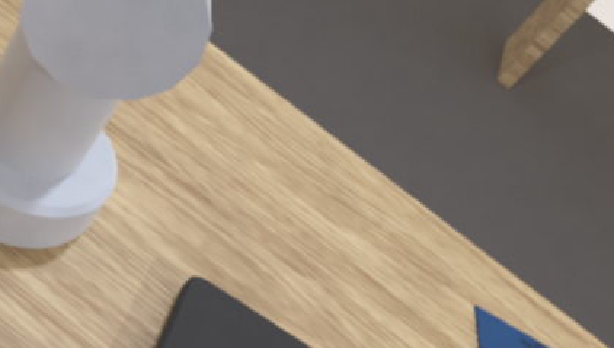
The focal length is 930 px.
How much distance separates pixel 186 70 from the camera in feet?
1.431

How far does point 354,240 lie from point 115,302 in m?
0.229

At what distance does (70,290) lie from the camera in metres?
0.500

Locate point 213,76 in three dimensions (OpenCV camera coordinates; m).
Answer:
(-0.074, -0.077, 0.734)

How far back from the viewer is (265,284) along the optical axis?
1.970 feet

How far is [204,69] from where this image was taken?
2.409ft

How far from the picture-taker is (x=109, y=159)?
538 millimetres

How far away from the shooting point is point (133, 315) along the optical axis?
0.515 m

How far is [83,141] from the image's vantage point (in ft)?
1.601

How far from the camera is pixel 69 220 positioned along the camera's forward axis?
0.496 m

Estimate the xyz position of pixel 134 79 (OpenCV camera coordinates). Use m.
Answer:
(-0.082, -0.045, 0.437)

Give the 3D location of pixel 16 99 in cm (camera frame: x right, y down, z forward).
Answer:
(-14.7, -3.8, 46.3)

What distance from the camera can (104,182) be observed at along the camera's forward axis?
52.1 centimetres
